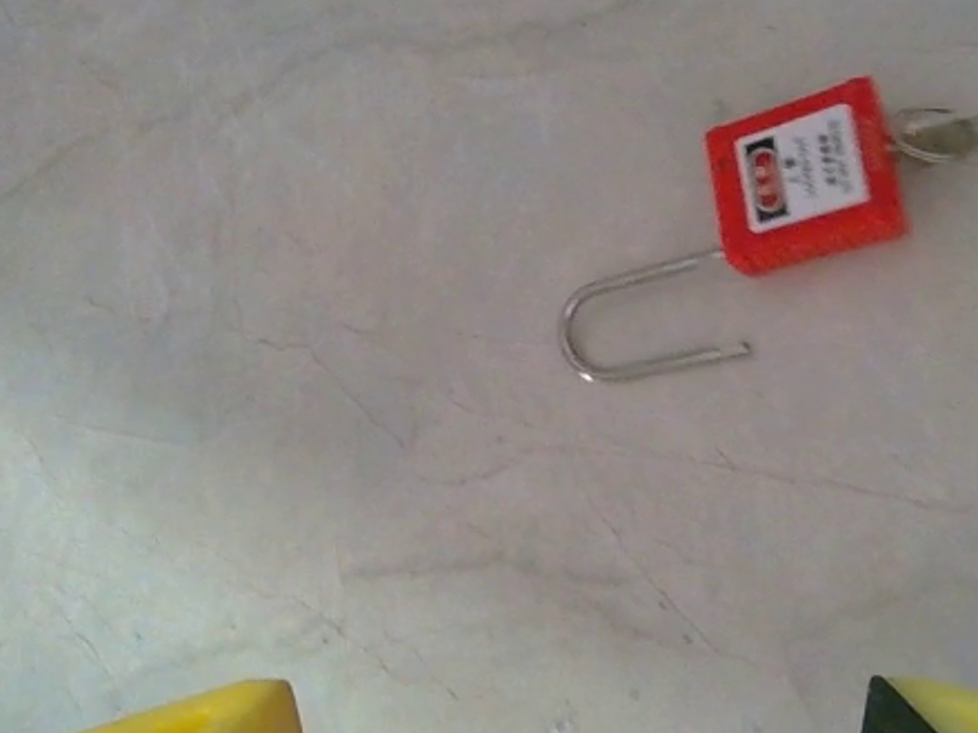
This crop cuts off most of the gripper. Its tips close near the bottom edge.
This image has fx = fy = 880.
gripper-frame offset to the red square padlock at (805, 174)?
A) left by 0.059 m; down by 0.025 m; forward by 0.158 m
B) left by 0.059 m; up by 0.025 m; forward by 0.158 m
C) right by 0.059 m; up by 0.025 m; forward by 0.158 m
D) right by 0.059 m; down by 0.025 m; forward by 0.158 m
C)
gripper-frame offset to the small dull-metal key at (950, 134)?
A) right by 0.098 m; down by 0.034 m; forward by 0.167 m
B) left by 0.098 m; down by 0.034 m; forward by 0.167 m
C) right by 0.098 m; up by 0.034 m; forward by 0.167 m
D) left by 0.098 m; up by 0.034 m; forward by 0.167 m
C)
